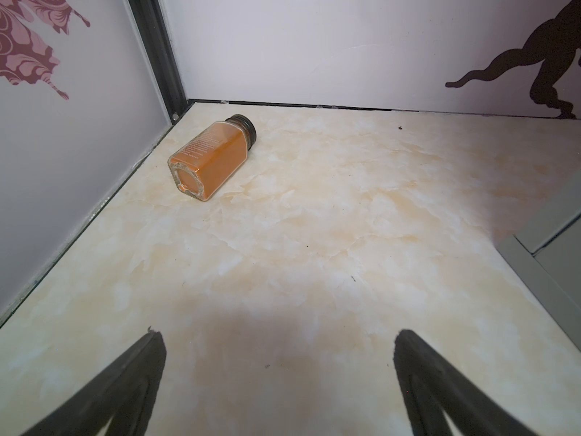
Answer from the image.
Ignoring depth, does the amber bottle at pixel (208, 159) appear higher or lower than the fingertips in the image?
Higher
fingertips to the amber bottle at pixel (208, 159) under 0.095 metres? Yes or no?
No
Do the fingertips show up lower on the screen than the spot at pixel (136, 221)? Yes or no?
Yes
